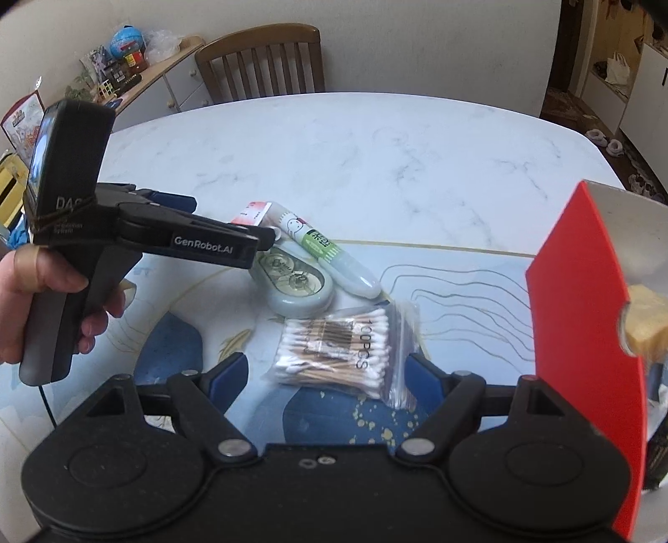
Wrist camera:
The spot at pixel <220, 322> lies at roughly 24.2 cm from the camera.
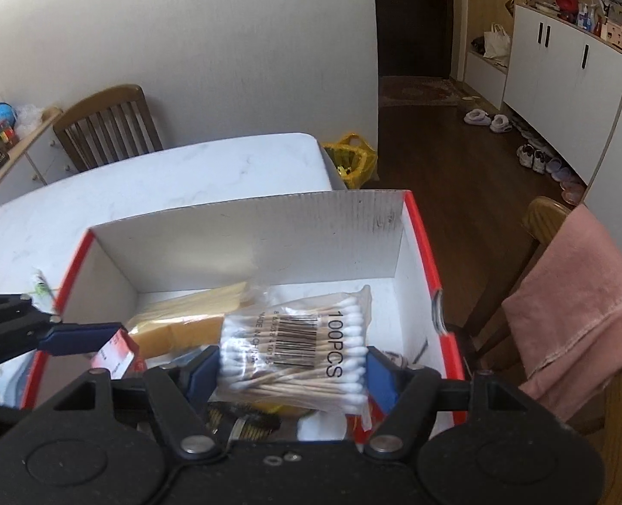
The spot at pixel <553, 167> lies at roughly 152.2 cm from the camera.
